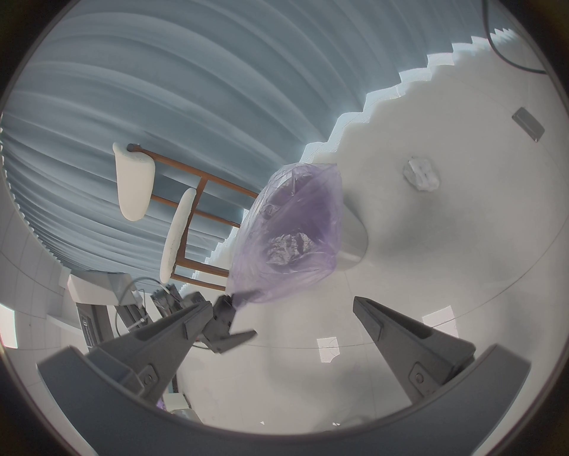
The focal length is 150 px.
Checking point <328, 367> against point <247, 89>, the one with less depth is point <328, 367>.
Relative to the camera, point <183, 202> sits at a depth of 48cm.
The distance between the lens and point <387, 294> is 33cm.
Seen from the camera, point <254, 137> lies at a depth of 57cm.
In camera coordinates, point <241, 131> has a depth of 53cm.
